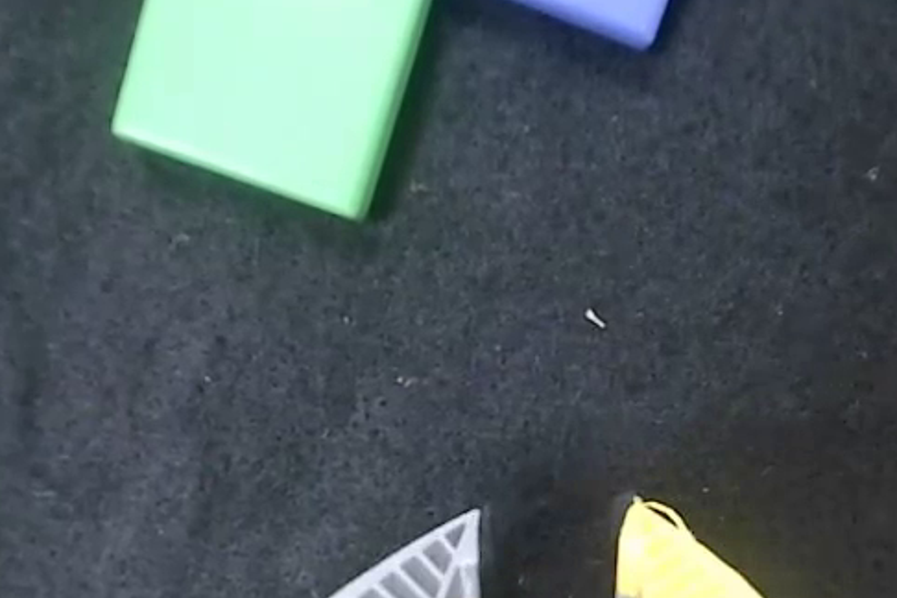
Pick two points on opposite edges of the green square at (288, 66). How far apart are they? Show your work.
Real span ≈ 3.7 cm
Edge pixels: (139, 21), (402, 102)
Apparent span = √((402 − 139)² + (102 − 21)²) = 275 px
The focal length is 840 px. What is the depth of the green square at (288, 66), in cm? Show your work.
Distance = focal length × real span / apparent span = 840 × 3.7 / 275 = 11.3 cm
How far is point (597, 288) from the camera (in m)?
0.132
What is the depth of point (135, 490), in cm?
13.1
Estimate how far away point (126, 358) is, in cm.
12.9
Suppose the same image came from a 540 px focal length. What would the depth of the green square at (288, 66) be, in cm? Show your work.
Distance = focal length × real span / apparent span = 540 × 3.7 / 275 = 7.3 cm
